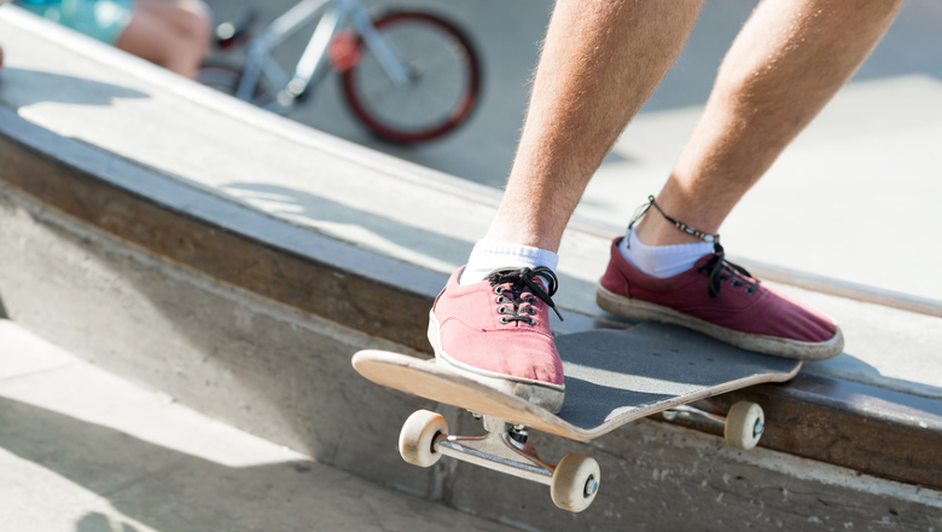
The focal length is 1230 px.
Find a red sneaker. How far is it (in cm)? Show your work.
Pixel: (721, 306)
Edge pixels: (603, 277), (842, 340)
Size in the image = sqrt((842 - 603)^2 + (340 - 277)^2) = 247 px
Physical size ≈ 28.2 cm
Depth = focal length * physical size / size in the image = 1230 * 28.2 / 247 = 140.4 cm
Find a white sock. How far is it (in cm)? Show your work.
Pixel: (662, 255)
Edge pixels: (622, 253), (711, 252)
Size in the image = sqrt((711 - 622)^2 + (253 - 252)^2) = 89 px
Physical size ≈ 10.4 cm
Depth = focal length * physical size / size in the image = 1230 * 10.4 / 89 = 143.7 cm
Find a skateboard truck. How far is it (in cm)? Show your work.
Pixel: (500, 456)
Edge pixels: (403, 427), (597, 485)
Size in the image = sqrt((597 - 403)^2 + (485 - 427)^2) = 202 px
Physical size ≈ 19.5 cm
Depth = focal length * physical size / size in the image = 1230 * 19.5 / 202 = 118.7 cm
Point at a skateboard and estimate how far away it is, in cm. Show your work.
Pixel: (588, 402)
Edge pixels: (403, 427), (798, 369)
Size in the image = sqrt((798 - 403)^2 + (427 - 369)^2) = 399 px
Physical size ≈ 39.0 cm
Depth = focal length * physical size / size in the image = 1230 * 39.0 / 399 = 120.2 cm
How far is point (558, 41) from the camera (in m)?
1.24
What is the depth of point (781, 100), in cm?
137.2
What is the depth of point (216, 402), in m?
1.67
